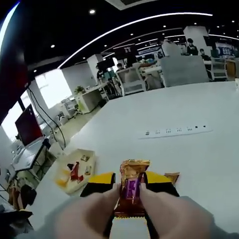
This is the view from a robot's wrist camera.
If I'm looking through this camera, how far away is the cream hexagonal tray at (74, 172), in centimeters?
33.3
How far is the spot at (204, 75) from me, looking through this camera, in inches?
26.1
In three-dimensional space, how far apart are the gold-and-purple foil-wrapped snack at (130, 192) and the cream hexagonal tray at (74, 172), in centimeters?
32.5
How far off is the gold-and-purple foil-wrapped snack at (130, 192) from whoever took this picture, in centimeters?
9.1
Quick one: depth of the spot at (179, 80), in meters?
0.777
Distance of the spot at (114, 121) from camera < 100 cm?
Yes.
